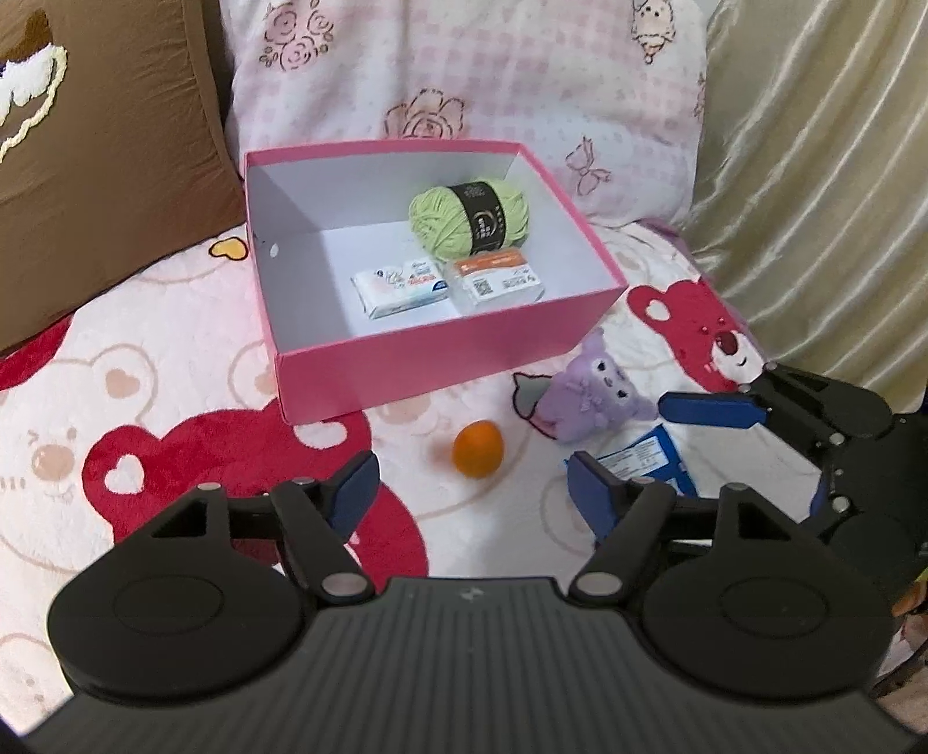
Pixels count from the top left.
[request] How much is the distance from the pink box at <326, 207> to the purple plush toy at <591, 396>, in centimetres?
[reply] About 30.3 cm.
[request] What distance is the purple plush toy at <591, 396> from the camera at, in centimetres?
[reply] The camera is 36.1 cm from the purple plush toy at <591, 396>.
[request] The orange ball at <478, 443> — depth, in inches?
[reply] It's 12.5 in away.
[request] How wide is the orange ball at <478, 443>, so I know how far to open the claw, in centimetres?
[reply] I'd say 4.1 cm.
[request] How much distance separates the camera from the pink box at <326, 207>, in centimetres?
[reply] I'd estimate 38.8 cm.
